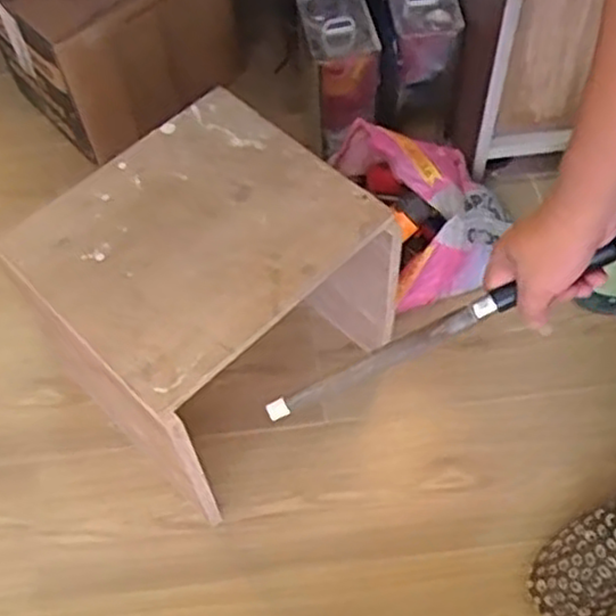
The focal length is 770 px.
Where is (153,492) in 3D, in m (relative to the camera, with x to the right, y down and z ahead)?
(-0.208, 0.248, 1.030)

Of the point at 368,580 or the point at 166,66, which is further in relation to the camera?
the point at 166,66

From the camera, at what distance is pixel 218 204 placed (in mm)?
891

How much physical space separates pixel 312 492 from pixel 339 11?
2.284 feet

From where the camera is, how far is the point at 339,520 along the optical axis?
99.3 cm

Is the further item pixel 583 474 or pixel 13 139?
pixel 13 139

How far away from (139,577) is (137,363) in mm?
347

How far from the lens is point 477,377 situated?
3.601ft

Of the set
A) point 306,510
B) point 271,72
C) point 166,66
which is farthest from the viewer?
point 271,72

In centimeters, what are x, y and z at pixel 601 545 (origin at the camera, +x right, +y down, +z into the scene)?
(35.4, 28.7, 92.3)

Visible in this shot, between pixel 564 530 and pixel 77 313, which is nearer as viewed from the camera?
pixel 77 313

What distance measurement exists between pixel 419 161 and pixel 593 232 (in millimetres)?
541

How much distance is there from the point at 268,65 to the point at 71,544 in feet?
2.888

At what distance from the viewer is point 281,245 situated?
0.860 meters

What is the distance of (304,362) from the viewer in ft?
3.794

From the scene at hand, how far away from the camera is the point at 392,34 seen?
122.4cm

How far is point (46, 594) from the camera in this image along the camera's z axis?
0.960m

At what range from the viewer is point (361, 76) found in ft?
3.846

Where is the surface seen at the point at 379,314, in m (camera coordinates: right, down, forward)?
(0.093, 0.009, 1.000)

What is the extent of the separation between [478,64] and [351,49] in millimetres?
189

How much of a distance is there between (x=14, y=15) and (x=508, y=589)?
1.040 m

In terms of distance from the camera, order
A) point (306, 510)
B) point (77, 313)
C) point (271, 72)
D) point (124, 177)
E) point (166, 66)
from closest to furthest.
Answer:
point (77, 313) < point (124, 177) < point (306, 510) < point (166, 66) < point (271, 72)

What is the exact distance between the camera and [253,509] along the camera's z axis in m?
1.006
